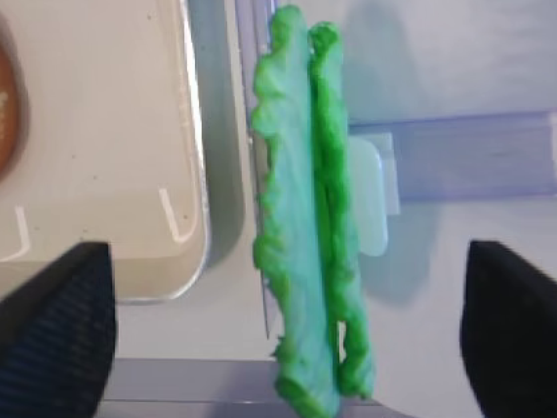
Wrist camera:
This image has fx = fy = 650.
[INFO] lens-to-spot at pixel [301, 257] distance: 148 mm
[INFO] more distant: the spot at pixel [262, 317] or the spot at pixel [317, 83]: the spot at pixel [262, 317]
[INFO] viewer distance to the spot at pixel [331, 7]: 251 mm
[INFO] the spot at pixel [205, 295] distance to camera: 291 mm
